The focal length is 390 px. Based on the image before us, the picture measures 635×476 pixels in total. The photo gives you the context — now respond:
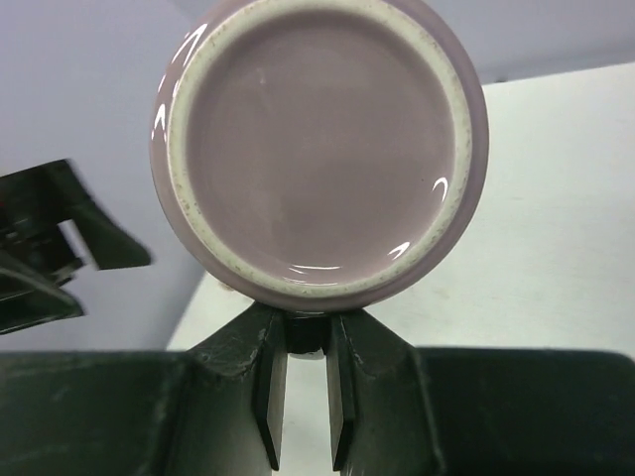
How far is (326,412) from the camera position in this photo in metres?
0.503

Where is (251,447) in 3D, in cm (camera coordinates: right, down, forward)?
(-1.1, 3.6, 6.5)

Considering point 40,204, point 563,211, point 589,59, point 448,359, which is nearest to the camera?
point 448,359

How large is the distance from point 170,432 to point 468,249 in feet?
1.666

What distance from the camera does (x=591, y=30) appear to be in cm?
48.7

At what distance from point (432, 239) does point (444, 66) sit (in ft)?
0.131

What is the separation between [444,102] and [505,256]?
424 millimetres

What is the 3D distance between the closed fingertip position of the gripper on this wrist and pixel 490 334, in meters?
0.354

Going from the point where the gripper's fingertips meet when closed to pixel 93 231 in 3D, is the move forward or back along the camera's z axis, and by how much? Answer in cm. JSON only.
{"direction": "forward", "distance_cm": 17.6}

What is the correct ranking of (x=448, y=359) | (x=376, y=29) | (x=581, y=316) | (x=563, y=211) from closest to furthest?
(x=448, y=359) < (x=376, y=29) < (x=581, y=316) < (x=563, y=211)

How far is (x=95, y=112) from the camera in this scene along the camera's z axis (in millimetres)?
693

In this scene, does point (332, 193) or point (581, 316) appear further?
point (581, 316)

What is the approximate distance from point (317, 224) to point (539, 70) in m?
0.621

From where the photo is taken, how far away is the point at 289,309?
0.334 ft

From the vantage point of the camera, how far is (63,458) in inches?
1.13

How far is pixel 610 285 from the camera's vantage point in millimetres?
384

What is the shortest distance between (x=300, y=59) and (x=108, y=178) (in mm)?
740

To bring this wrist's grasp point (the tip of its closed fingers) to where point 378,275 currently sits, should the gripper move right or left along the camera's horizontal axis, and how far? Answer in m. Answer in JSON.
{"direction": "right", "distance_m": 0.018}

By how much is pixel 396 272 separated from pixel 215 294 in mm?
722

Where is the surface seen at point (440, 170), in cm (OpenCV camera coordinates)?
(3.0, -1.6, 9.4)

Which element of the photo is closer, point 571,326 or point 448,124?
point 448,124

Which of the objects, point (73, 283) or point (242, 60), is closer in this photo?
point (242, 60)

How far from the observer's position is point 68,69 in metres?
0.657

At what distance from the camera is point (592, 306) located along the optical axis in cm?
38.4

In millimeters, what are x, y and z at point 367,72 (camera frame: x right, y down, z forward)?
(12, -38, 91)

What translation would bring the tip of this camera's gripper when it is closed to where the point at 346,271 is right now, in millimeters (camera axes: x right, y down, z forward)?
(11, -10, -50)

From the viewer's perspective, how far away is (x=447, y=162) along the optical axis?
3.68 inches
